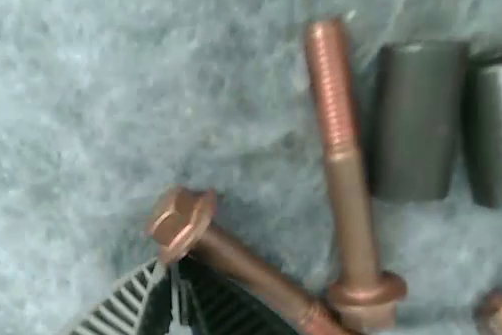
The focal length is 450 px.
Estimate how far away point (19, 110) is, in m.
0.106
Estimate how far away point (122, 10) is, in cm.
10.1
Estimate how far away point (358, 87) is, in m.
0.109
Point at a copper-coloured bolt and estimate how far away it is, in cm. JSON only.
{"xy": [367, 292], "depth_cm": 11.5}
